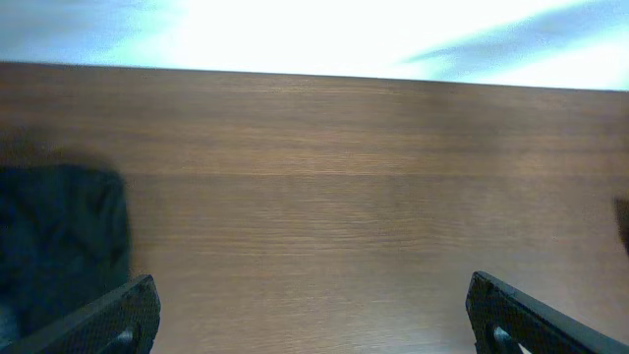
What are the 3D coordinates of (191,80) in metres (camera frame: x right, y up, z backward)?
(-0.171, 0.134, -0.437)

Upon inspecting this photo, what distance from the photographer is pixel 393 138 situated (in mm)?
461

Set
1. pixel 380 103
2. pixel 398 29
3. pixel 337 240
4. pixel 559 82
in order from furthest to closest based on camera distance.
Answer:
pixel 559 82
pixel 380 103
pixel 337 240
pixel 398 29

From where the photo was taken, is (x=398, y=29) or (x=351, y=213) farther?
(x=351, y=213)

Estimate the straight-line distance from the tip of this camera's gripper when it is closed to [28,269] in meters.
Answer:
0.323

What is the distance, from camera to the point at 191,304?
0.378 meters

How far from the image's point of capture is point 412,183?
1.477 feet

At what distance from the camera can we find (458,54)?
42.7 cm

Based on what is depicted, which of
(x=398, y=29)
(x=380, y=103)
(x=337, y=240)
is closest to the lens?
(x=398, y=29)

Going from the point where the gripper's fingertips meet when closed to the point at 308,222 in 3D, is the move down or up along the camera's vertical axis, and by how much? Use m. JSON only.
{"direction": "down", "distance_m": 0.025}

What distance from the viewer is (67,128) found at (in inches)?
15.77

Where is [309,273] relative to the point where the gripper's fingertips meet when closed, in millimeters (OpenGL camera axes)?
(-7, -88, -309)

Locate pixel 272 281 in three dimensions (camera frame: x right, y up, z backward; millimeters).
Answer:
(-53, -129, -396)

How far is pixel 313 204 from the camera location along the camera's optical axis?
1.390 ft

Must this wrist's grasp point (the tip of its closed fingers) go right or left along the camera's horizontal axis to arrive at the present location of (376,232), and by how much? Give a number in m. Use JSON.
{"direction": "right", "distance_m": 0.083}

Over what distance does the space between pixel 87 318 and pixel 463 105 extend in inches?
20.63

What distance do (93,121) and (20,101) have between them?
3.62 inches

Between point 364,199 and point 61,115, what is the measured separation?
40.7 centimetres

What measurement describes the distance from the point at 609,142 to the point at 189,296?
67.7 centimetres

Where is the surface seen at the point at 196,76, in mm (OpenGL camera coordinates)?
(-165, 140, -439)

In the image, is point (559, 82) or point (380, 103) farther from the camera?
point (559, 82)

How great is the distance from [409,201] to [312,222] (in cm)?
14.0

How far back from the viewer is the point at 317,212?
0.422 metres

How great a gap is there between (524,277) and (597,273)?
4.69 inches

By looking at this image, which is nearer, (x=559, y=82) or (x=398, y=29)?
(x=398, y=29)

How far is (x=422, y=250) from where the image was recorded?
43.2 cm

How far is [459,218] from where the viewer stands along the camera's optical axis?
0.449 metres
